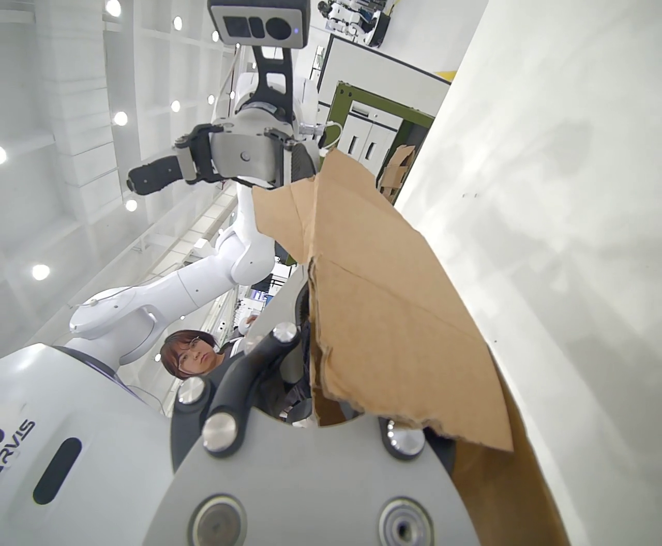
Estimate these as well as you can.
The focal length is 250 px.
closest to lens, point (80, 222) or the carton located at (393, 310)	carton located at (393, 310)
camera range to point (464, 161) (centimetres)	32
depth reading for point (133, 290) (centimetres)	45
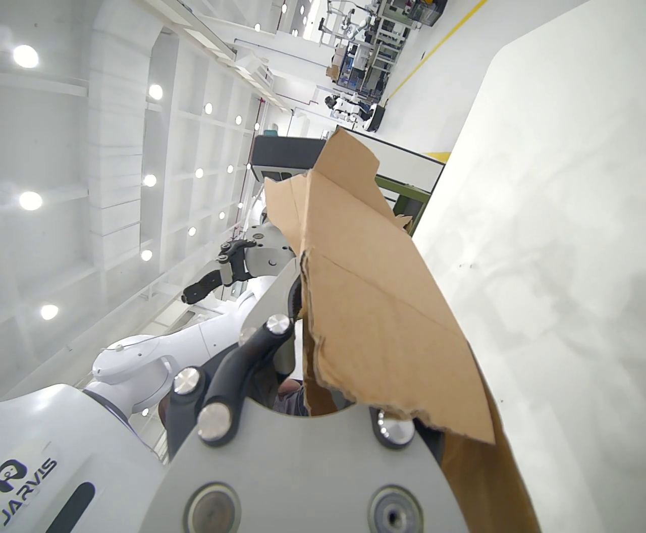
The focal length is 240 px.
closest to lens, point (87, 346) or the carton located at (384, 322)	carton located at (384, 322)
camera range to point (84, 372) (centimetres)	390
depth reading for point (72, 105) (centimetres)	315
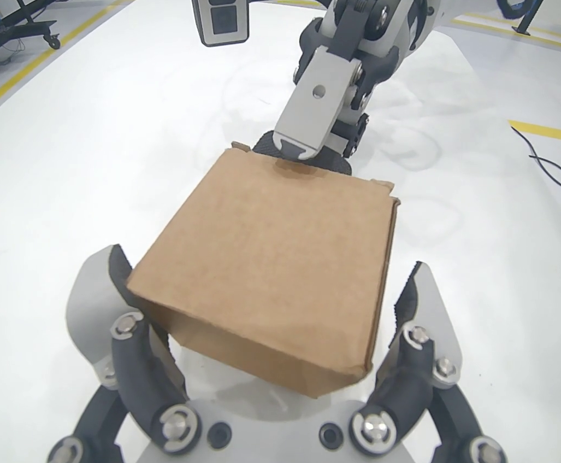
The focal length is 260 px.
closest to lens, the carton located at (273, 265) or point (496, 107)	carton located at (273, 265)
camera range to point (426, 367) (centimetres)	7
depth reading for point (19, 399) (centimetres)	12
